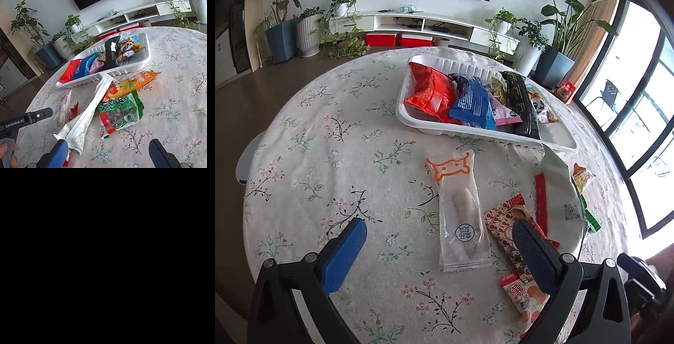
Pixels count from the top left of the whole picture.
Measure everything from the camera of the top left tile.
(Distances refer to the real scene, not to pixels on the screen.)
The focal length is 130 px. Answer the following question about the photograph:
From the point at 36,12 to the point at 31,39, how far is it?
61.9cm

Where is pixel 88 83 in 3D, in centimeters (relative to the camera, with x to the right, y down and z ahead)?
(-3.8, -0.1, 33.3)

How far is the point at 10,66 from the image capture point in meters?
2.892

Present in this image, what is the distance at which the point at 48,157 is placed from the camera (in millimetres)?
74

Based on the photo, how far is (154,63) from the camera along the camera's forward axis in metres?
0.275

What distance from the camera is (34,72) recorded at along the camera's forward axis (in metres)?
2.891

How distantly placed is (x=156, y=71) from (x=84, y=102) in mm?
169

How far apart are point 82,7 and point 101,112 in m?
2.297

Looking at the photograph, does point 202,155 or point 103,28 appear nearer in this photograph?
point 202,155

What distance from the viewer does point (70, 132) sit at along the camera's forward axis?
0.574 feet

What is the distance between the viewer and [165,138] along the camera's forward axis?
13.7cm

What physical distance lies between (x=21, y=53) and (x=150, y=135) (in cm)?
324.4

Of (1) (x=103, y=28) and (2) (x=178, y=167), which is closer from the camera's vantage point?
(2) (x=178, y=167)

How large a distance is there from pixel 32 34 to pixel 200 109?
2.939 m

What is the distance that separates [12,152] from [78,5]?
237.0 cm

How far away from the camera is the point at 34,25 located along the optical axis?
205.4 cm

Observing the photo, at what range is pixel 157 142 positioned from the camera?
8.9 cm

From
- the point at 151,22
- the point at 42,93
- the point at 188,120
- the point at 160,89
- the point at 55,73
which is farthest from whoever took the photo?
the point at 151,22

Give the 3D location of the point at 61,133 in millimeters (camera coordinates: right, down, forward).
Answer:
(-65, 74, 178)

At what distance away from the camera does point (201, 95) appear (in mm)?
155

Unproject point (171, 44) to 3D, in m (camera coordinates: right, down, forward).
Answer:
(0.186, -0.119, 0.310)

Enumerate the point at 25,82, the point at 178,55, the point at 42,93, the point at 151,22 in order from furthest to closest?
the point at 25,82, the point at 151,22, the point at 42,93, the point at 178,55

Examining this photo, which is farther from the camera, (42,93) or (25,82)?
(25,82)
